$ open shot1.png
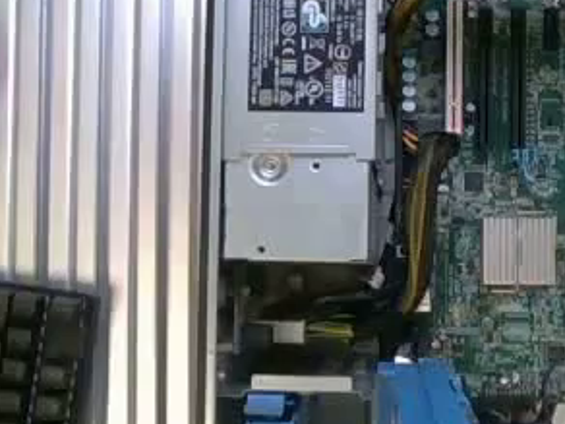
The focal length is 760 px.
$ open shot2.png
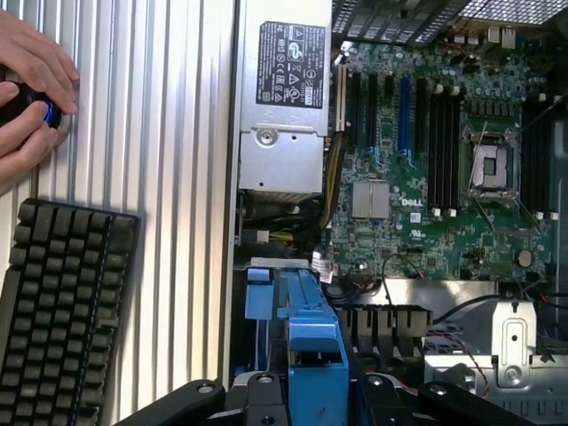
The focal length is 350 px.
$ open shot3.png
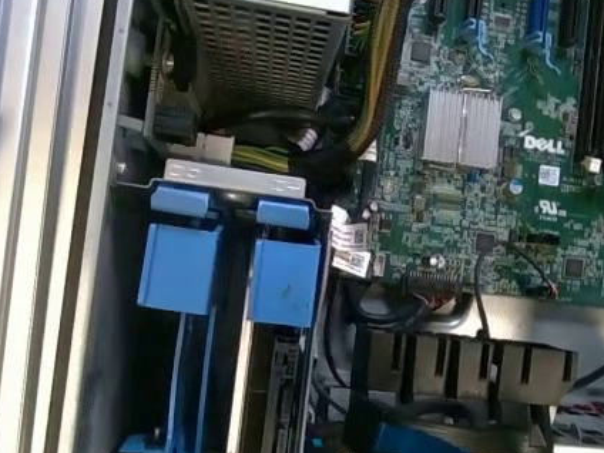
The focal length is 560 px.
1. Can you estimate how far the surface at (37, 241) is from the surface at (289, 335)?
0.208 m
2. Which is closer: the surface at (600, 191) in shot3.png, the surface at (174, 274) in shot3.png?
the surface at (174, 274) in shot3.png
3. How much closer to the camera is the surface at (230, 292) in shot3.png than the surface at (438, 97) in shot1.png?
0.263 m
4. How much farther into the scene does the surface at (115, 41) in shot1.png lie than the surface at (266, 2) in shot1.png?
0.187 m
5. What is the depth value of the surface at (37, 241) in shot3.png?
0.327 m
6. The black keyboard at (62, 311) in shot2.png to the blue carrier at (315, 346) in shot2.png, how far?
0.352 m
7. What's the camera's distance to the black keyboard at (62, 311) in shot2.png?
0.362 m
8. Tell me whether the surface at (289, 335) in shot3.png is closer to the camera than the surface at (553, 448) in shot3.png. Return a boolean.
true
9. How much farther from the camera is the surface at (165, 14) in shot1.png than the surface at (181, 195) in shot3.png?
0.347 m
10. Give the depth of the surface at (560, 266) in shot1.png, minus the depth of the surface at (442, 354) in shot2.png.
0.105 m
